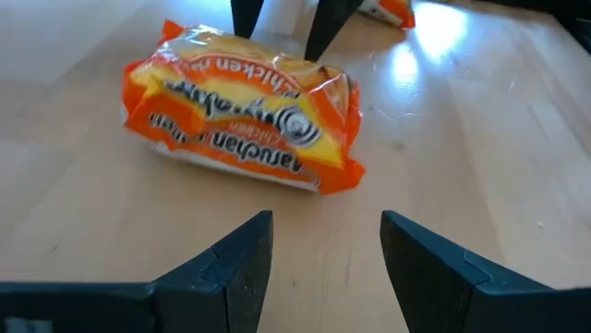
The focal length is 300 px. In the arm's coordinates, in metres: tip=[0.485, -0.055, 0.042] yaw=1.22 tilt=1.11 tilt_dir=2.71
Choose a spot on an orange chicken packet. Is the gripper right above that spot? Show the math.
Orange chicken packet: at (242, 120)
Spot straight below the gripper: (305, 273)
Gap right in the picture ≈ -0.038 m
Gap up in the picture ≈ 0.056 m
Picture right, in the arm's axes = (cos(yaw), sin(yaw)) = (cos(1.22), sin(1.22)) = (0.344, 0.939)
Picture up, in the arm's axes = (-sin(yaw), cos(yaw)) = (-0.939, 0.344)
Move = gap right * picture right + gap up * picture up = -0.038 * (0.344, 0.939) + 0.056 * (-0.939, 0.344) = (-0.066, -0.016) m
Goal = tip + move = (0.485, -0.055) + (-0.066, -0.016) = (0.419, -0.071) m
Length of the move = sqrt((-0.066)^2 + (-0.016)^2) = 0.068 m
Lined up (within 0.02 m)? 0.068 >= 0.02, so no
